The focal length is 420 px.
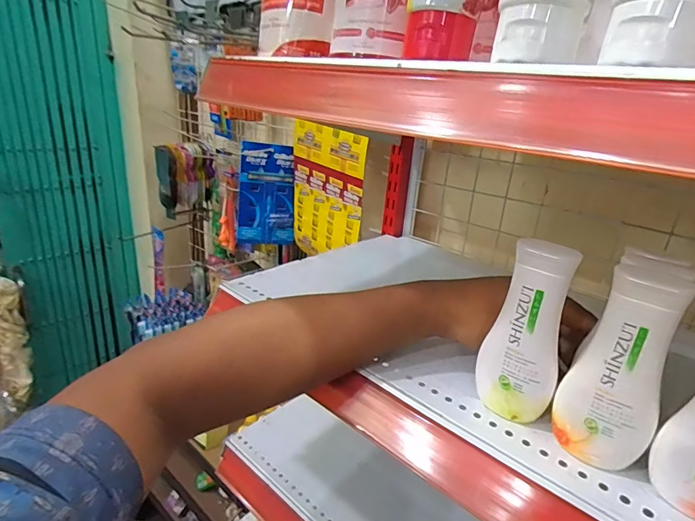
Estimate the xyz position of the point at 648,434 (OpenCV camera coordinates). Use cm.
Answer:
(19.3, 11.2, 27.0)

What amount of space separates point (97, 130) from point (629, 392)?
1407 millimetres

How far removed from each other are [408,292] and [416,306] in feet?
0.045

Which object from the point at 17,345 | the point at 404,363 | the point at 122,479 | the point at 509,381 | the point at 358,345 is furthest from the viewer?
the point at 17,345

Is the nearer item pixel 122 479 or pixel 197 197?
pixel 122 479

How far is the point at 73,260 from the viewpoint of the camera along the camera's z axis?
126.3 centimetres

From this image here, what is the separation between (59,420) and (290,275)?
327 mm

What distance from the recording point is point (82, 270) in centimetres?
128.9

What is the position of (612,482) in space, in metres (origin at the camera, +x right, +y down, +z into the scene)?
(0.175, 0.146, 0.278)

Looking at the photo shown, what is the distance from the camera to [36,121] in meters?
1.135

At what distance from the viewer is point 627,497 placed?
0.269m

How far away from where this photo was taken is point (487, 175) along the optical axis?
24.78 inches

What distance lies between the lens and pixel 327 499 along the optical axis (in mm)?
520

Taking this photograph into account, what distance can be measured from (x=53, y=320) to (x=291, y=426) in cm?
106.2

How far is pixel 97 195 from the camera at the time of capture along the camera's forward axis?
1.278 metres

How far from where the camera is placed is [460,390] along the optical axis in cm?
35.1

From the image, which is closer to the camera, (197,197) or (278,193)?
(278,193)

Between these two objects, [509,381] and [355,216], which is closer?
[509,381]

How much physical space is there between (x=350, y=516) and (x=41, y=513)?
0.362 meters

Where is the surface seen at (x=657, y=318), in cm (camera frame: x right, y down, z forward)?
(18.1, 3.4, 24.7)

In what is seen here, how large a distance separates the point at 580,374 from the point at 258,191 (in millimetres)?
713

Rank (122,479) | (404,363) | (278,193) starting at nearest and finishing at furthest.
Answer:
(122,479) < (404,363) < (278,193)

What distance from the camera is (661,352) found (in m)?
0.251
